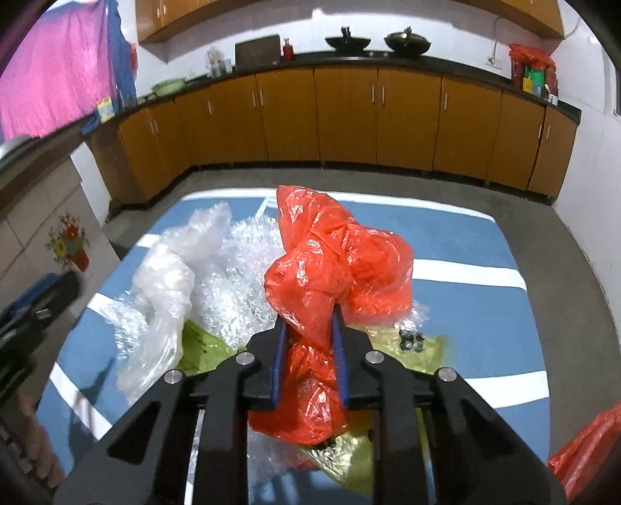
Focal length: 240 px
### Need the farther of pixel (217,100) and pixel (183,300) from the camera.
Pixel (217,100).

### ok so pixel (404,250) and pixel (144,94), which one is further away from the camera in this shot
Pixel (144,94).

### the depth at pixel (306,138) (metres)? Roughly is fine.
Around 1.4 meters.

